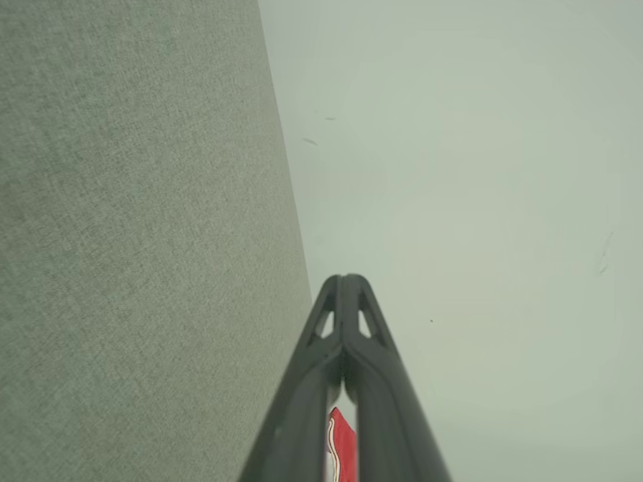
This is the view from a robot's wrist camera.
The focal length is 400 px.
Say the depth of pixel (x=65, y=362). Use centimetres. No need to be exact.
16
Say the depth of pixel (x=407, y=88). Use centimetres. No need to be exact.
53
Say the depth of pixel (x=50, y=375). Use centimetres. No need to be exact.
16
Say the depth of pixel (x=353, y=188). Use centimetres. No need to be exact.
62
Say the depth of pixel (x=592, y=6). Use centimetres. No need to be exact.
44
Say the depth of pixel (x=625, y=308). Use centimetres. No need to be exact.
61
